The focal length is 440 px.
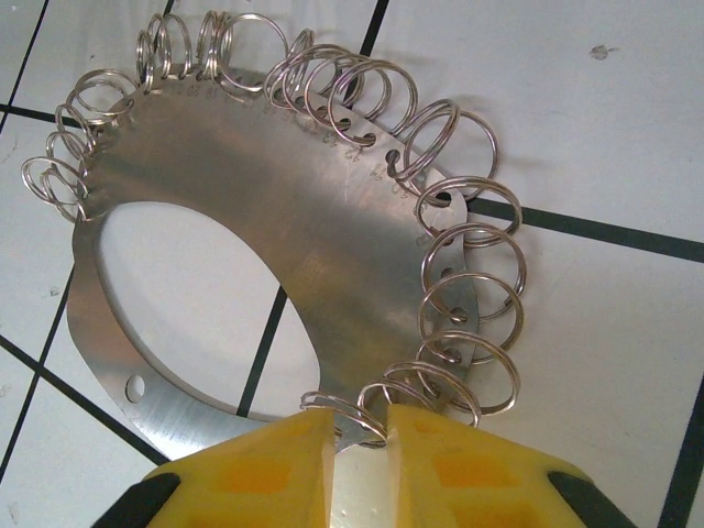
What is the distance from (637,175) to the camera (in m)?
0.093

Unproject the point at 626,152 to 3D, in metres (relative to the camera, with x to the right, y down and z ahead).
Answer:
(0.060, -0.025, 0.094)

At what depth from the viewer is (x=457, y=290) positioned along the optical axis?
0.102 m

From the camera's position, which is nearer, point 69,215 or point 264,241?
point 264,241

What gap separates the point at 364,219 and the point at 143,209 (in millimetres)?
93

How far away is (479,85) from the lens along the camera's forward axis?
4.41 inches

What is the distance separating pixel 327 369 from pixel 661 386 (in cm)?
7.4

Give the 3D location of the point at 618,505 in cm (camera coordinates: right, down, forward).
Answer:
(5.2, 4.6, 8.4)

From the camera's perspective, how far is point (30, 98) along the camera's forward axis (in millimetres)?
213

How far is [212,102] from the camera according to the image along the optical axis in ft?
0.480

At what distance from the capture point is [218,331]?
0.135 m

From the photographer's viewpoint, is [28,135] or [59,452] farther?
[28,135]

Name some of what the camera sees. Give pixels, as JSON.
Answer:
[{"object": "keyring", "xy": [254, 198]}]

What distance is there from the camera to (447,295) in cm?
10.2

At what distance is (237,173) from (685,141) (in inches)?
4.57

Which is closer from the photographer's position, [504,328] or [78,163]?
[504,328]

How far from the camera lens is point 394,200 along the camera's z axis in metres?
0.112

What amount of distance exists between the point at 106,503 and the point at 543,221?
0.160 metres
